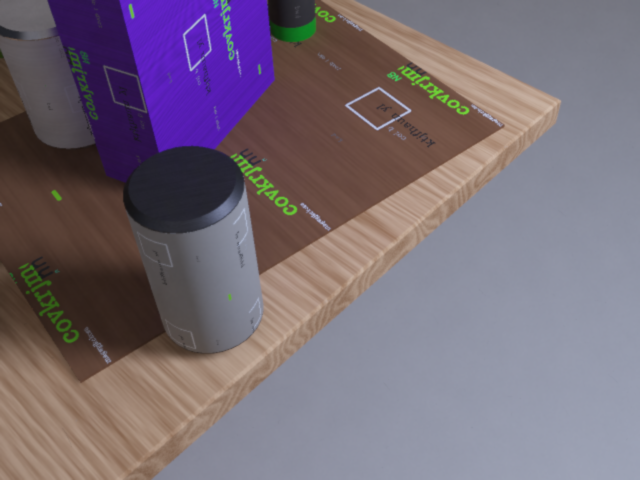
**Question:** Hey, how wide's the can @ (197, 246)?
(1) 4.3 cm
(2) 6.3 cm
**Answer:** (2)

